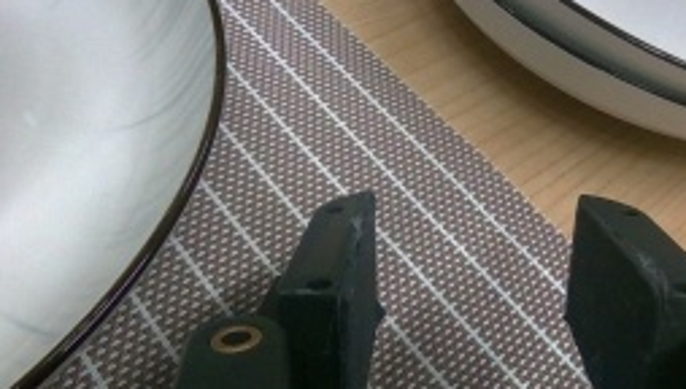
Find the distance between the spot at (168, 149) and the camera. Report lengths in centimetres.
12.0
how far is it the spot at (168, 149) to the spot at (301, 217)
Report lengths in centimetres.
3.3
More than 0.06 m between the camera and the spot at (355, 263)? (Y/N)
Y
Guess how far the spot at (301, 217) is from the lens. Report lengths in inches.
5.4
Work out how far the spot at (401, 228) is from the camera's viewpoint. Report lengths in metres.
0.138
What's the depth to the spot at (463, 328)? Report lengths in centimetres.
12.5
